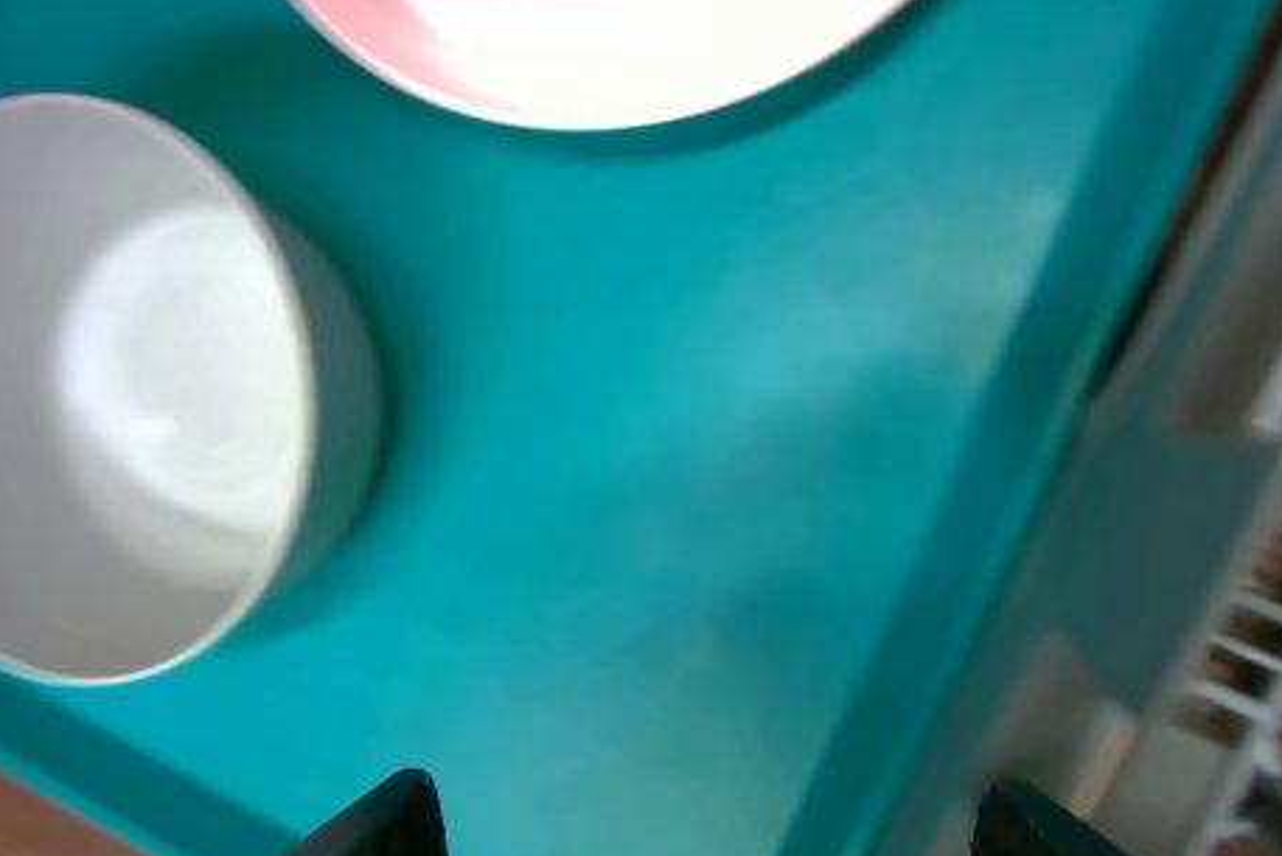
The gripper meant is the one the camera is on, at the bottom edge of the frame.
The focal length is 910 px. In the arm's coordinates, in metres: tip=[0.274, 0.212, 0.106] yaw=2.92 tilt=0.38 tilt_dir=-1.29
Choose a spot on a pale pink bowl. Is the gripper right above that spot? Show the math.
Pale pink bowl: pixel (528, 57)
Spot straight below the gripper: (802, 599)
Offset right in the image ~ -0.062 m
Offset up in the image ~ 0.119 m
Image right, in the arm's axes = (cos(yaw), sin(yaw)) = (cos(2.92), sin(2.92)) = (-0.976, 0.220)
Image up, in the arm's axes = (-sin(yaw), cos(yaw)) = (-0.220, -0.976)
Move = offset right * image right + offset up * image up = -0.062 * (-0.976, 0.220) + 0.119 * (-0.220, -0.976) = (0.034, -0.130) m
Target = tip + move = (0.274, 0.212) + (0.034, -0.130) = (0.308, 0.082) m
Distance to move = sqrt(0.034**2 + (-0.130)**2) = 0.134 m
Lined up (within 0.02 m)? 0.134 >= 0.02, so no
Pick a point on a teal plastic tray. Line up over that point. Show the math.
Teal plastic tray: pixel (747, 321)
Spot straight below the gripper: (802, 599)
Offset right in the image ~ -0.013 m
Offset up in the image ~ 0.062 m
Image right, in the arm's axes = (cos(yaw), sin(yaw)) = (cos(2.92), sin(2.92)) = (-0.976, 0.220)
Image up, in the arm's axes = (-sin(yaw), cos(yaw)) = (-0.220, -0.976)
Move = offset right * image right + offset up * image up = -0.013 * (-0.976, 0.220) + 0.062 * (-0.220, -0.976) = (-0.001, -0.063) m
Target = tip + move = (0.274, 0.212) + (-0.001, -0.063) = (0.273, 0.149) m
Distance to move = sqrt((-0.001)**2 + (-0.063)**2) = 0.063 m
Lined up before moving (within 0.02 m)? 0.063 >= 0.02, so no
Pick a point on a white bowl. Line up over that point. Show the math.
White bowl: pixel (105, 408)
Spot straight below the gripper: (802, 599)
Offset right in the image ~ -0.181 m
Offset up in the image ~ 0.041 m
Image right, in the arm's axes = (cos(yaw), sin(yaw)) = (cos(2.92), sin(2.92)) = (-0.976, 0.220)
Image up, in the arm's axes = (-sin(yaw), cos(yaw)) = (-0.220, -0.976)
Move = offset right * image right + offset up * image up = -0.181 * (-0.976, 0.220) + 0.041 * (-0.220, -0.976) = (0.168, -0.080) m
Target = tip + move = (0.274, 0.212) + (0.168, -0.080) = (0.442, 0.132) m
Distance to move = sqrt(0.168**2 + (-0.080)**2) = 0.186 m
Lined up before moving (within 0.02 m)? 0.186 >= 0.02, so no
